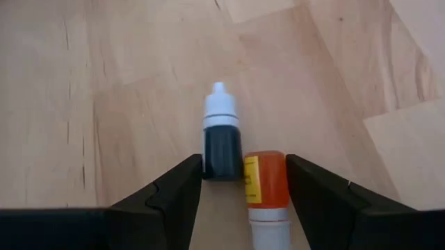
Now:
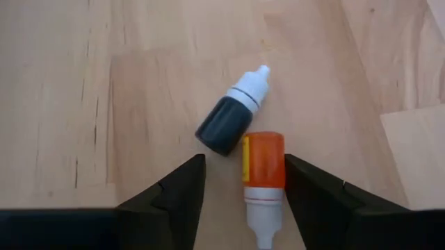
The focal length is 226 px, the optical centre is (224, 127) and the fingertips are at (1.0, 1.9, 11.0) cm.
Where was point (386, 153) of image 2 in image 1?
[374, 158]
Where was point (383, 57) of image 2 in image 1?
[358, 64]
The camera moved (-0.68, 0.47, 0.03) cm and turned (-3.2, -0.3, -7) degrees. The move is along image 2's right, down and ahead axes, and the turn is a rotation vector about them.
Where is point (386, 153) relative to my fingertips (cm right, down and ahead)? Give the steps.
Same point in image 1: (374, 158)
Lens distortion: small
Corrected for the turn = (374, 158) rotated by (3.2, 0.3, 7) degrees = (370, 163)
Parallax in x = 370 − 386 = -16 px
Pixels from centre = 370 − 224 = 146 px
Depth = (focal length × move right − pixels from centre × move ahead) ÷ parallax = (226 × (-0.68) − 146 × 0.03) ÷ (-16) = (-153.68 − 4.38) ÷ (-16) = -158.06 ÷ (-16) = 9.9 cm
Right of the camera = (x − centre x) × depth ÷ focal length = (386 − 224) × 9.9 ÷ 226 = 7.1 cm
Down from the camera = (y − centre y) × depth ÷ focal length = (153 − 127) × 9.9 ÷ 226 = 1.1 cm
From the fingertips = (right, down, depth) − fingertips = (7.1, 1.1, 9.9) − (1.0, 1.9, 11.0) = (6.1, -0.8, -1.1) cm
Is that point where the fingertips would close? no
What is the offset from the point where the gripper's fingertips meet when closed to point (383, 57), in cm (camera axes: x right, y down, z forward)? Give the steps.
Same point in image 1: (358, 64)
Lens distortion: small
Corrected for the turn = (358, 64) rotated by (3.2, 0.3, 7) degrees = (369, 67)
Parallax in x = 369 − 383 = -14 px
Pixels from centre = 369 − 224 = 145 px
Depth = (focal length × move right − pixels from centre × move ahead) ÷ parallax = (226 × (-0.68) − 145 × 0.03) ÷ (-14) = (-153.68 − 4.35) ÷ (-14) = -158.03 ÷ (-14) = 11.3 cm
Right of the camera = (x − centre x) × depth ÷ focal length = (383 − 224) × 11.3 ÷ 226 = 8.0 cm
Down from the camera = (y − centre y) × depth ÷ focal length = (57 − 127) × 11.3 ÷ 226 = -3.5 cm
From the fingertips = (right, down, depth) − fingertips = (8.0, -3.5, 11.3) − (1.0, 1.9, 11.0) = (7.0, -5.4, 0.3) cm
Is that point where the fingertips would close? no
